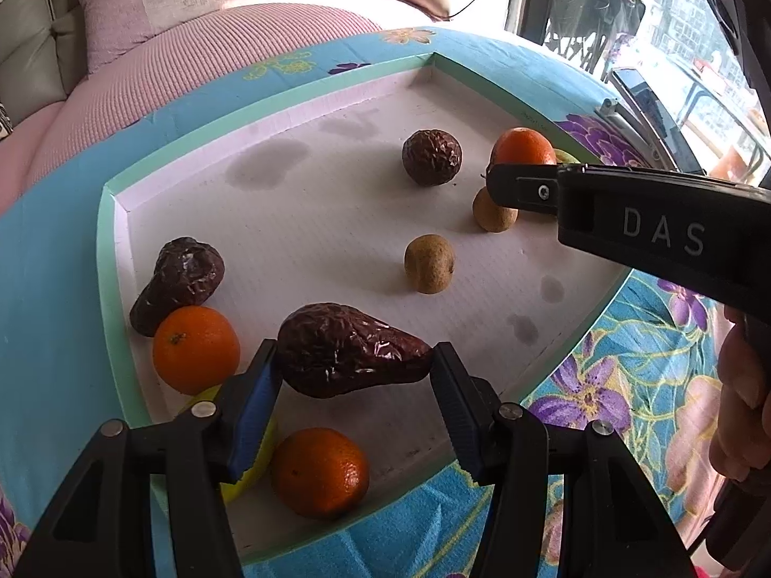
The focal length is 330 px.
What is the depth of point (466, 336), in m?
0.143
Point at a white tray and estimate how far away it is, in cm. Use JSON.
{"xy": [310, 208], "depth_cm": 18.7}
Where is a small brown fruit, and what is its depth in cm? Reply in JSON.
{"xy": [429, 258], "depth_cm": 13.9}
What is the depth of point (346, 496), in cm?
8.9
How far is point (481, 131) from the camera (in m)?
0.224
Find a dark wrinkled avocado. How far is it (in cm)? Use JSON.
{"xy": [334, 350], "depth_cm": 10.2}
